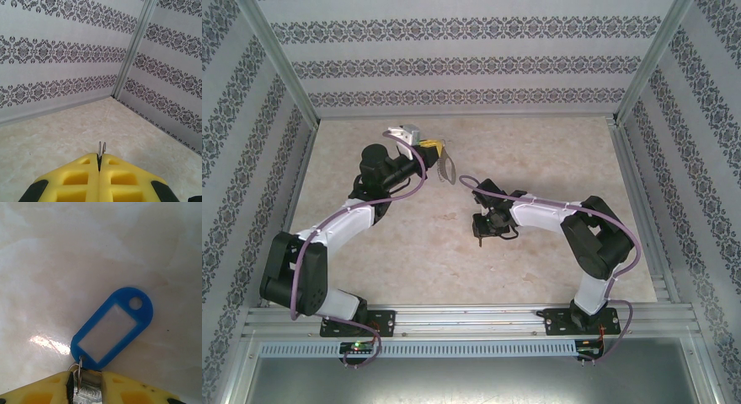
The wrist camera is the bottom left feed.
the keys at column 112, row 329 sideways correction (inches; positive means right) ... +0.5
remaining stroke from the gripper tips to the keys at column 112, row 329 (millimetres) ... 7
